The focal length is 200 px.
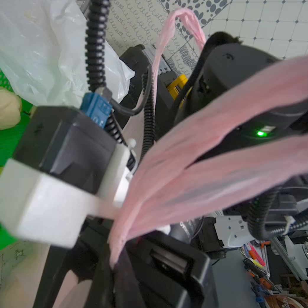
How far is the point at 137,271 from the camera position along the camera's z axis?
10.5 cm

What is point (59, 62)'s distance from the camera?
33.7cm

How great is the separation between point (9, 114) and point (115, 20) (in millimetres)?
582

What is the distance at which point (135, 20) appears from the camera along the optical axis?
0.681 meters

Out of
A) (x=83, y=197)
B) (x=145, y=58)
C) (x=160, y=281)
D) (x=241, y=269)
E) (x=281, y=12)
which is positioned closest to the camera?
(x=83, y=197)

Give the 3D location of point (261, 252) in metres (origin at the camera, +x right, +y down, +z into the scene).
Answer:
(0.472, 0.417, 1.055)

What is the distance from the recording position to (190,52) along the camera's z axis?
0.677 meters

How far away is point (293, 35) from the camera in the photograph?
59.2cm

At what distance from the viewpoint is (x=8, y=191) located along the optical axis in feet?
0.187

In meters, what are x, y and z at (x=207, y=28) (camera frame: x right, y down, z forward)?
(0.157, -0.363, 0.636)

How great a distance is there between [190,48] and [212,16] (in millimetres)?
95

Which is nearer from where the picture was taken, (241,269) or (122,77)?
(122,77)

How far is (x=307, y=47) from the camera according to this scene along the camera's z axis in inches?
23.51

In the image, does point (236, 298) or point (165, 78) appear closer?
point (165, 78)

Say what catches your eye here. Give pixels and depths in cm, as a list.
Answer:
- plain white bag (34, 41): 31.6 cm

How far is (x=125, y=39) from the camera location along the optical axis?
71.7 centimetres

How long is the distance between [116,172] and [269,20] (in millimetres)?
693

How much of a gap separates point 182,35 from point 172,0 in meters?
0.103
